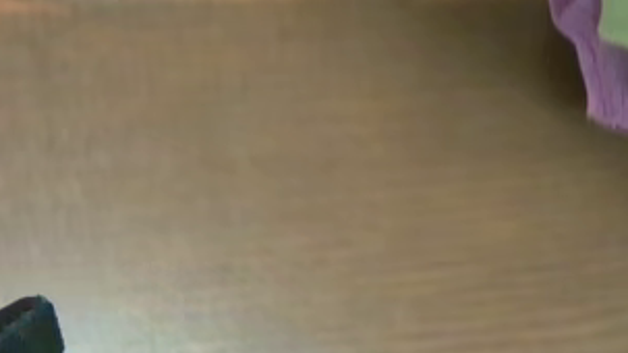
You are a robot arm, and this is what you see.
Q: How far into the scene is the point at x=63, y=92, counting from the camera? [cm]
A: 26.8 centimeters.
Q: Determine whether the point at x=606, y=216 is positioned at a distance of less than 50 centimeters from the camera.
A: Yes.
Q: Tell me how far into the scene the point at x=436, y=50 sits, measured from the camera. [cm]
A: 27.0 centimeters.
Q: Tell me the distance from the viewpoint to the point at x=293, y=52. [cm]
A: 27.0 centimeters.
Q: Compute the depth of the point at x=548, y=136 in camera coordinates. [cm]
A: 27.0 centimeters.
